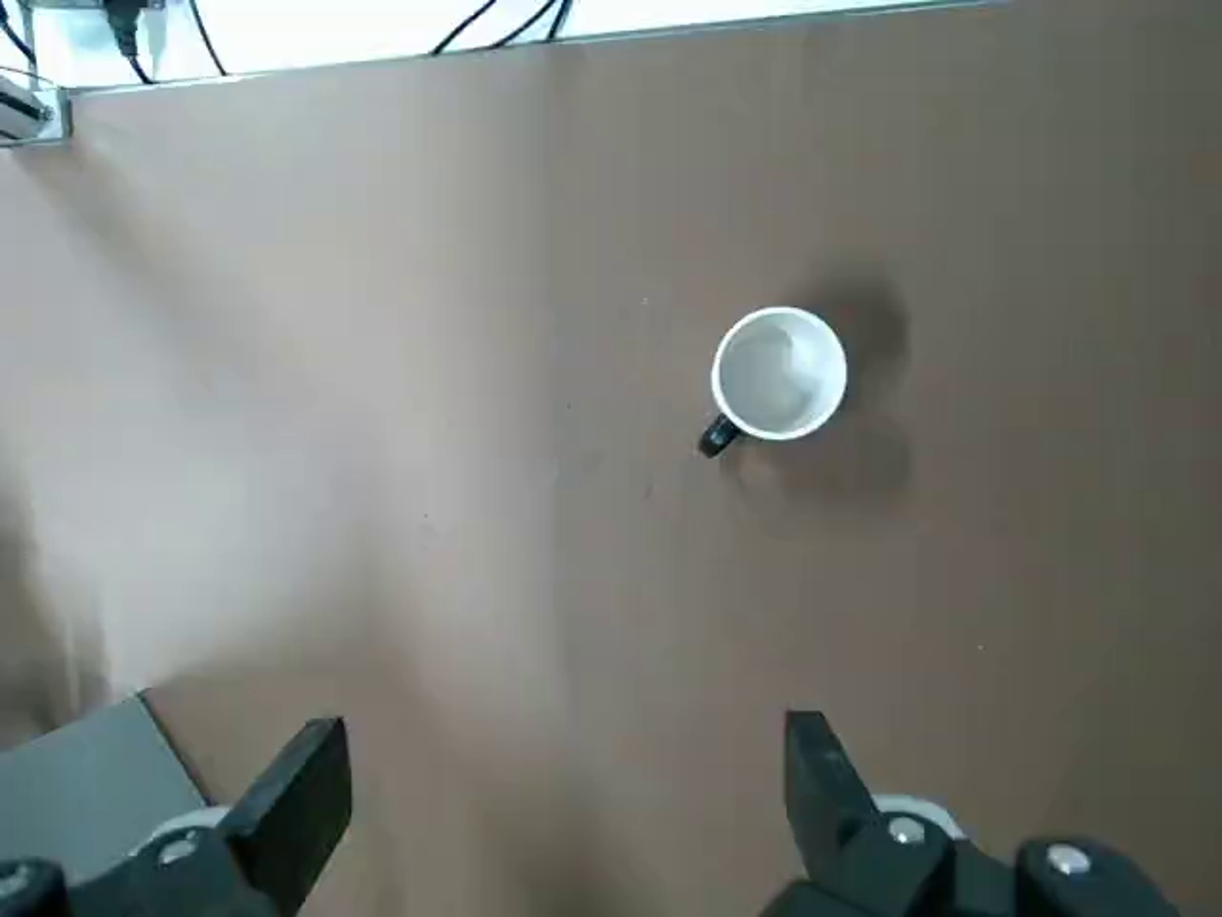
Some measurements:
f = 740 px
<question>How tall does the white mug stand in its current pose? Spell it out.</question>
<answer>Eight centimetres</answer>
